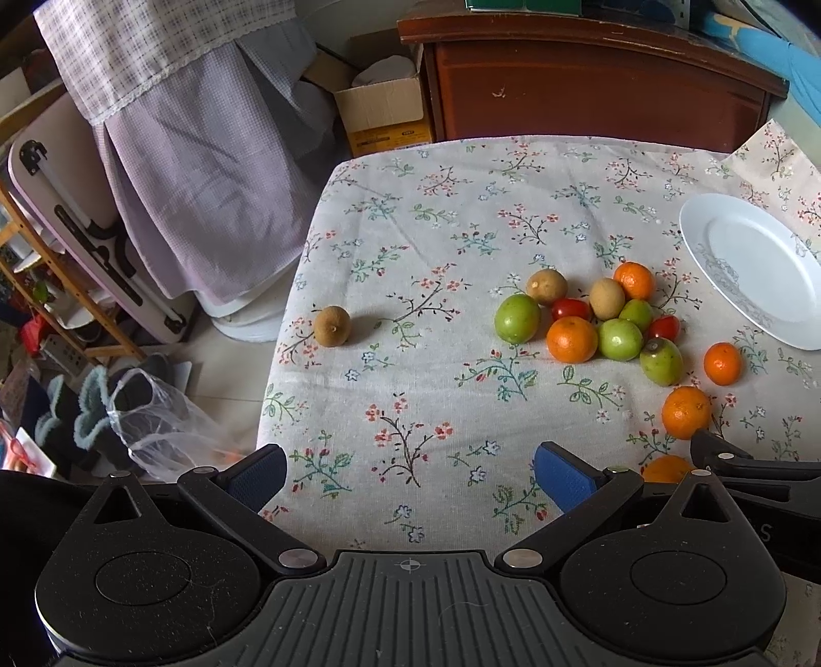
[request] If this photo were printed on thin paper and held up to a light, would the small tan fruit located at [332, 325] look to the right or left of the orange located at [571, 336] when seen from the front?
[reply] left
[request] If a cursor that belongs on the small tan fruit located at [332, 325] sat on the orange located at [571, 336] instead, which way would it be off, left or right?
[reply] right
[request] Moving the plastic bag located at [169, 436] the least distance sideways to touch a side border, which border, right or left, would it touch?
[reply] left
